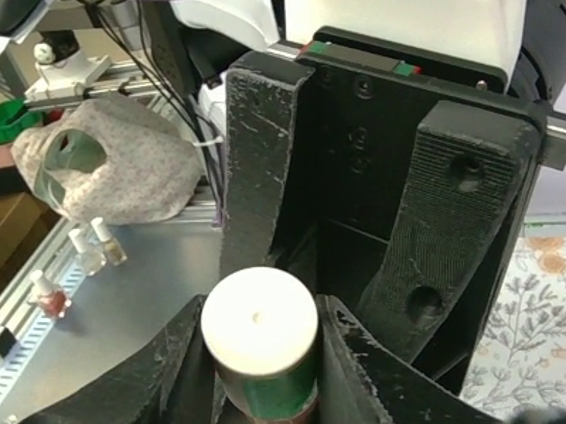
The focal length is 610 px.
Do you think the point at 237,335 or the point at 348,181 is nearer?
the point at 237,335

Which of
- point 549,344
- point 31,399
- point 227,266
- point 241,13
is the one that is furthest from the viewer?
point 31,399

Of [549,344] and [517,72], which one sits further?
[549,344]

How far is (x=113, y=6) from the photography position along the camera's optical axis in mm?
709

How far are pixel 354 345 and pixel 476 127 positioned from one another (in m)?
0.053

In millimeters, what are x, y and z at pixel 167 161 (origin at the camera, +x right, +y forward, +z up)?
(-164, 869, 71)

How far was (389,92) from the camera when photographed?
0.141 m

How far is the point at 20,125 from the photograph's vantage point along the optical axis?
7.454ft

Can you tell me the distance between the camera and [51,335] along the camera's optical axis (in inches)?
29.54

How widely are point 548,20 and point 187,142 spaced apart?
722 millimetres

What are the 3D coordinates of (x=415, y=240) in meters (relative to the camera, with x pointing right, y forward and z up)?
(0.030, 0.139, -0.007)

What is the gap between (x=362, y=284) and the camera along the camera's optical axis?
0.173 meters

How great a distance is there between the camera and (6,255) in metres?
2.125

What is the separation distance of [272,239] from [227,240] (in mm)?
15

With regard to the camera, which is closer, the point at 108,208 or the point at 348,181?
the point at 348,181

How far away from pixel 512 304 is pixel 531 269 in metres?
0.054

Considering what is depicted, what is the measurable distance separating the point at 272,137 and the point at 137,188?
0.728m

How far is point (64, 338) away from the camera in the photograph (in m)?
0.738

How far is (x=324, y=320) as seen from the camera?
4.77 inches

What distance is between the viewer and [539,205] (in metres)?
0.773

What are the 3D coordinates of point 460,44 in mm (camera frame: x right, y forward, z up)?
(40, 142, 38)

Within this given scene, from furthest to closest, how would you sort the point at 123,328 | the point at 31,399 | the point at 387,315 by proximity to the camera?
the point at 123,328, the point at 31,399, the point at 387,315
